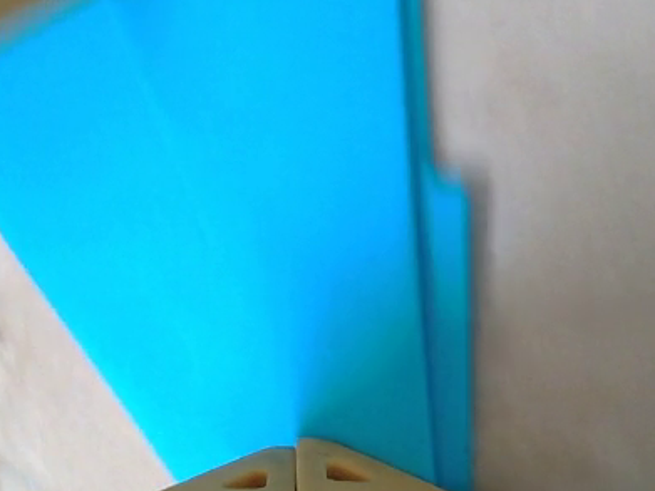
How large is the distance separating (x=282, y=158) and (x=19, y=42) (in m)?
0.059

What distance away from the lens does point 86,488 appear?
14.0cm

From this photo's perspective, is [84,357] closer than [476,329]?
No

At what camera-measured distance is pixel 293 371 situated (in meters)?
0.090

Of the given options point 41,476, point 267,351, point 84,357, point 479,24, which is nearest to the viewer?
point 479,24

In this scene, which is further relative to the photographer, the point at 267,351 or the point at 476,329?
the point at 267,351

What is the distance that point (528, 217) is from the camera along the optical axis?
66mm

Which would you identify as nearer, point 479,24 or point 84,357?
point 479,24

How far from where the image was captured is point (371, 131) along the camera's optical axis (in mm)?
72

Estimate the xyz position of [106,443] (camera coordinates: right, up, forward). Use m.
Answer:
(-0.044, -0.039, 0.129)

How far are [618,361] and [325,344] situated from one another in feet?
0.115

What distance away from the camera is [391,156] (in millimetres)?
71

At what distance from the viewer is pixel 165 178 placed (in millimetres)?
95

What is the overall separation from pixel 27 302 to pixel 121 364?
0.031m

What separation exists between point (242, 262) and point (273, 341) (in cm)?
1.2

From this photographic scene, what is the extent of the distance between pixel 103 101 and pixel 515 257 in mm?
66

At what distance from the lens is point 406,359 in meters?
0.078

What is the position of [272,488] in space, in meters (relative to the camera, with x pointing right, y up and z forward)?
(-0.007, -0.028, 0.077)

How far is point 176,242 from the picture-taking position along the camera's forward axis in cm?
9.8

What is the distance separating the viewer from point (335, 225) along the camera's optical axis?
7.9 centimetres

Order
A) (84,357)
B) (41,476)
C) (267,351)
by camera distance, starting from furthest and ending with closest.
(41,476) > (84,357) > (267,351)

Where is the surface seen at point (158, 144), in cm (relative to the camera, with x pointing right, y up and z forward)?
(-2.4, 1.5, 9.4)

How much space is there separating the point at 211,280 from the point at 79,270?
0.035 metres
